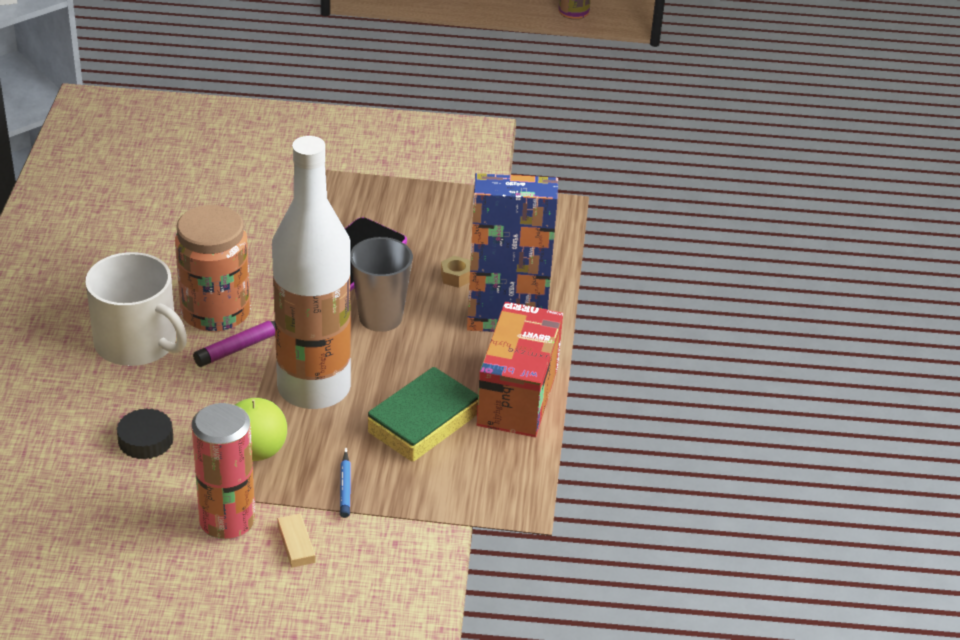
How far away does the jar at 212,268 sit from the point where this was shot? Measure in m. Around 1.86 m.
At what distance from the camera does the cap at 145,433 appear? Measure in m. Around 1.78 m.
how much further is the point at 263,263 than the can at 223,470 from the cam
Measure in m. Around 0.39 m.
